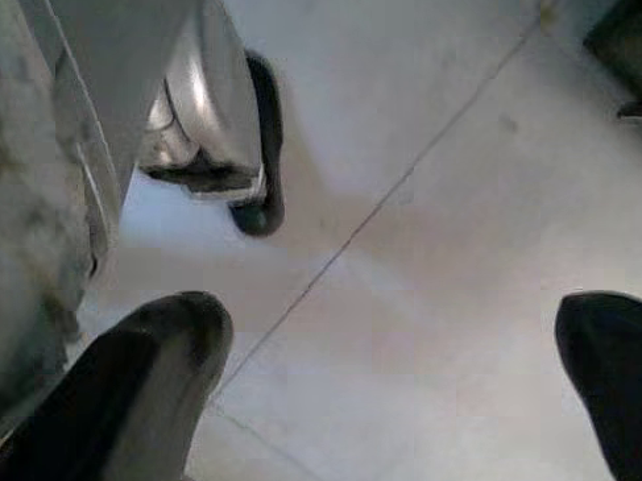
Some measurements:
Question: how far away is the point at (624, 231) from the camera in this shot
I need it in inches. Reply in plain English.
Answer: Estimated at 23.7 inches.

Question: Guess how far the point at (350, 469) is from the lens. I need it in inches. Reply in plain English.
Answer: Maybe 26.8 inches.

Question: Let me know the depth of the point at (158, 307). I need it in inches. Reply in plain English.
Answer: About 3.3 inches from the camera.

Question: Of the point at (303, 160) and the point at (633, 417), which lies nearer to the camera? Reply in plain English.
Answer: The point at (633, 417) is closer.

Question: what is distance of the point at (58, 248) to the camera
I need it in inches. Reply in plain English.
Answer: About 3.7 inches from the camera.

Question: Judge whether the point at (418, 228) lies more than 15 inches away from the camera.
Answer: yes

